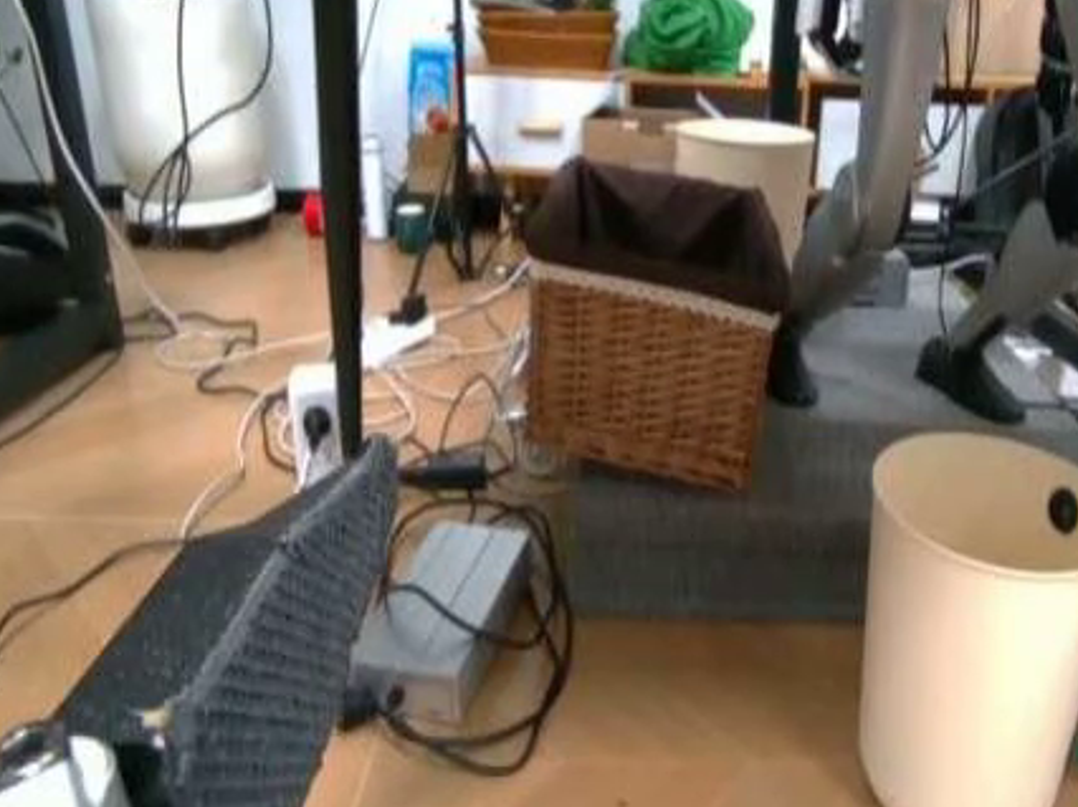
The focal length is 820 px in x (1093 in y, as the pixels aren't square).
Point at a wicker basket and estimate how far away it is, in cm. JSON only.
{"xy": [651, 370], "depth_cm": 101.8}
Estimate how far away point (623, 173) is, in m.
1.345
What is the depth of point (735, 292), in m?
0.977
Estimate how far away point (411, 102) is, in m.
2.463
